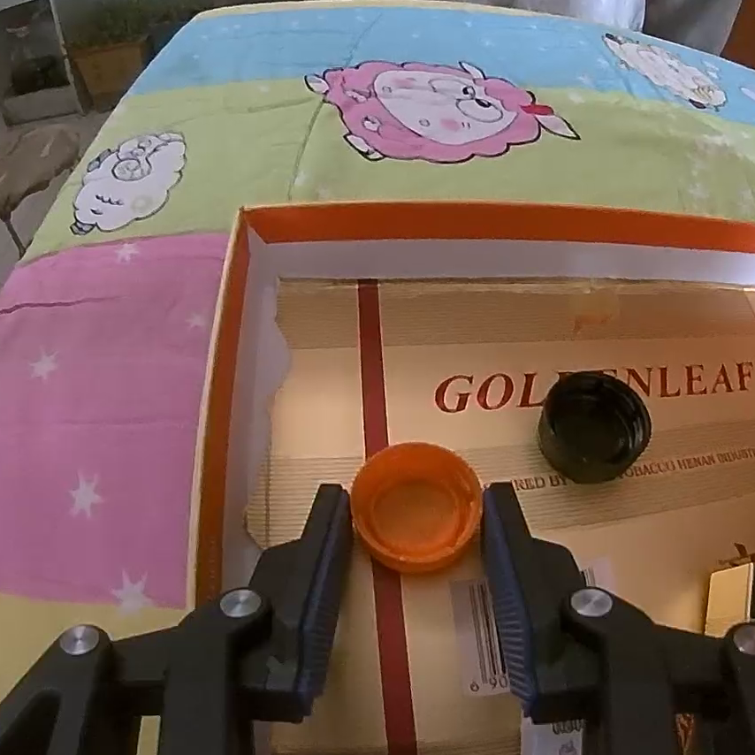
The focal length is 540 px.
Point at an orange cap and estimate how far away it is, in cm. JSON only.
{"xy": [417, 506], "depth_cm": 12.5}
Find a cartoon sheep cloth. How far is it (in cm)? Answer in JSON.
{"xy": [127, 182], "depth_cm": 20.2}
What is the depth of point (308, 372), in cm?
15.2
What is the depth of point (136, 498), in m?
0.126
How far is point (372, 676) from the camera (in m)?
0.106
